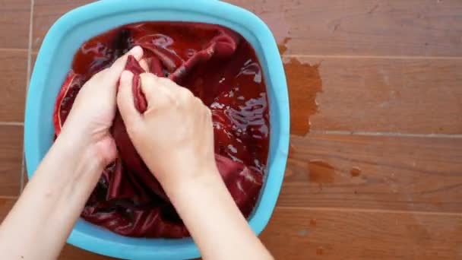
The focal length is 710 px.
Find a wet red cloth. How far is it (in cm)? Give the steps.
Location: (209, 82)
Edge pixels: (130, 234), (213, 26)
Size in pixels = √((213 - 130)² + (234 - 26)²) = 224 px
Real size ≈ 28.0 cm
Distance = focal length · real size / size in pixels = 710 · 28.0 / 224 = 88.8 cm
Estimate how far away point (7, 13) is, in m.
0.968
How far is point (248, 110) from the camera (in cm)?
90.5
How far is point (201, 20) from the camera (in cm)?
89.3
